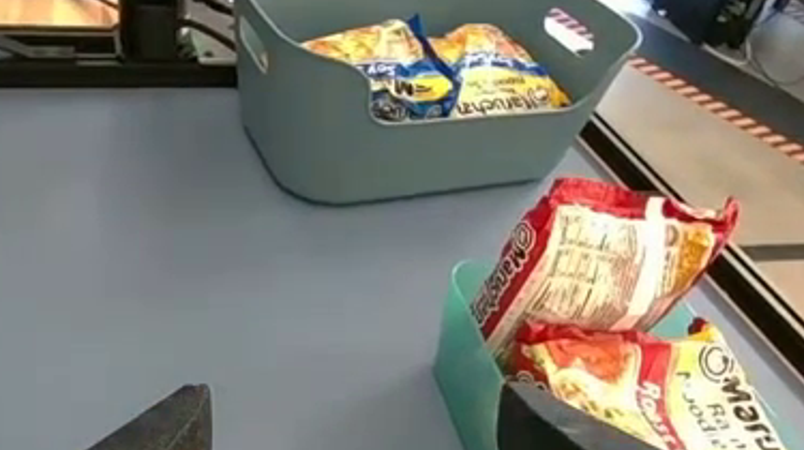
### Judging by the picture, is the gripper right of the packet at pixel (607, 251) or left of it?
Left.

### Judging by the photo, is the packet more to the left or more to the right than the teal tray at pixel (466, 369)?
Right.

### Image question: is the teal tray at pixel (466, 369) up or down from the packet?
Down.

